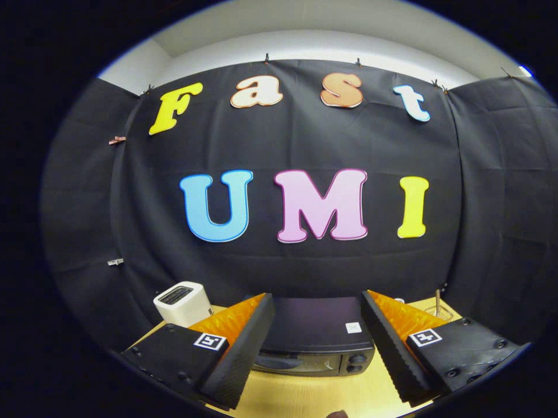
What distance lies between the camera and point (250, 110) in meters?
0.744

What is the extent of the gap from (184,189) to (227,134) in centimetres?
33.0

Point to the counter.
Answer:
(313, 397)

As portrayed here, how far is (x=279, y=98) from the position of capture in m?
0.732

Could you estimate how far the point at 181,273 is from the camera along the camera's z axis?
30.67 inches

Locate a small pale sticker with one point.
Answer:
(353,327)

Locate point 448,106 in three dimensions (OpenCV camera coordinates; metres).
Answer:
(0.881, -0.698, 0.577)

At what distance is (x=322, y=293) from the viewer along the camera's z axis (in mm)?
749

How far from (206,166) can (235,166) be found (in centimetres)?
13.7

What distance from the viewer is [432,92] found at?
0.610m

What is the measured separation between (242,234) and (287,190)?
0.276 metres

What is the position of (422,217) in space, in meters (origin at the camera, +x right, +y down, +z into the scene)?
(0.654, 0.042, 0.695)

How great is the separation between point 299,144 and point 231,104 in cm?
41.3

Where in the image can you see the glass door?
(290, 363)

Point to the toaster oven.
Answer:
(316,339)

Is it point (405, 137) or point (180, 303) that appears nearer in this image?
point (180, 303)

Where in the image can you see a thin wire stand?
(438,307)

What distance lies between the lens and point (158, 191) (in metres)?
0.791

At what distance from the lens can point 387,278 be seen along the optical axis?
2.358 feet

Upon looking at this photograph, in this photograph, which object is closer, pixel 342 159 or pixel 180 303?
pixel 180 303

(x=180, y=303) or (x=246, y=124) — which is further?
(x=246, y=124)

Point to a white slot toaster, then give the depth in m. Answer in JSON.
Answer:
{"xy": [182, 303], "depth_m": 0.504}

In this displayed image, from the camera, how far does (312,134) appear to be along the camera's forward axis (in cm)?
72.3
